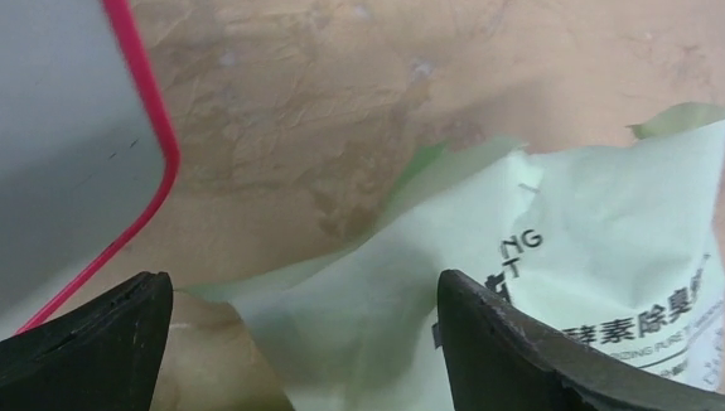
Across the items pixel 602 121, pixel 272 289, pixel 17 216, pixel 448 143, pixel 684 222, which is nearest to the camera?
pixel 17 216

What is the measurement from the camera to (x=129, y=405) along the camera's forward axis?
0.115 m

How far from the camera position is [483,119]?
325 mm

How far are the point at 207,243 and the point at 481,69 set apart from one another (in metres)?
0.191

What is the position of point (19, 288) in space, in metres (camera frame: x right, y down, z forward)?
(-0.092, 0.022, 0.140)

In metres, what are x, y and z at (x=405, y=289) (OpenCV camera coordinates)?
(0.012, 0.024, 0.156)

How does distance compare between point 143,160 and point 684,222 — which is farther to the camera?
point 684,222

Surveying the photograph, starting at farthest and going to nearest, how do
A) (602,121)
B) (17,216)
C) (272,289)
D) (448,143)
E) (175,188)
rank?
(602,121) > (448,143) > (175,188) > (272,289) > (17,216)

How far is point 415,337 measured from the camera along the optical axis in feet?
0.519

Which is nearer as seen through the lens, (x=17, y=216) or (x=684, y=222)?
(x=17, y=216)

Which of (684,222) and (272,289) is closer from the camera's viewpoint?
(272,289)

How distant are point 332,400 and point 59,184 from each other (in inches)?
3.70

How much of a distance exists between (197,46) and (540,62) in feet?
0.762

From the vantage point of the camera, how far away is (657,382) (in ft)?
0.268

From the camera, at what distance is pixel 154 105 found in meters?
0.137

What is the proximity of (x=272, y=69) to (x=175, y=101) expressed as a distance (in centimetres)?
4.7

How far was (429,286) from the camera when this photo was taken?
0.159 metres

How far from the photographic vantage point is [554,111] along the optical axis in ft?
1.209

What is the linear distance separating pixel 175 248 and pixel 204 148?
0.043m

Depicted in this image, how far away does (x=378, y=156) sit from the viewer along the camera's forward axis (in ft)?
0.908

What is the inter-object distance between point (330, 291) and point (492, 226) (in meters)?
0.055

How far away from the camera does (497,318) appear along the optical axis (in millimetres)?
109

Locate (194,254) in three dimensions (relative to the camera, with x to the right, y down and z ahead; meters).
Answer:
(-0.069, 0.020, 0.220)
